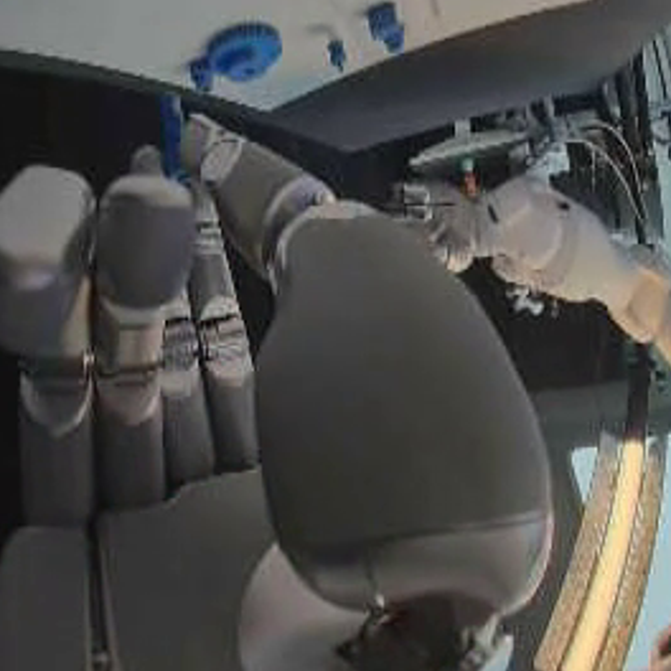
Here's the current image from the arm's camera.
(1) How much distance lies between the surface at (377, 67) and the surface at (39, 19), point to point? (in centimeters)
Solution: 32.8 cm.
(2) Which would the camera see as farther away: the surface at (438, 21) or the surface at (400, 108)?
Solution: The surface at (400, 108).
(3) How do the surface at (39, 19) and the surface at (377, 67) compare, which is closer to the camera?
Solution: The surface at (39, 19).
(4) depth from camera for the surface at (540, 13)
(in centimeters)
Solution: 25.3 cm.
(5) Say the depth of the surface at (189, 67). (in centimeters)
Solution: 23.0 cm.
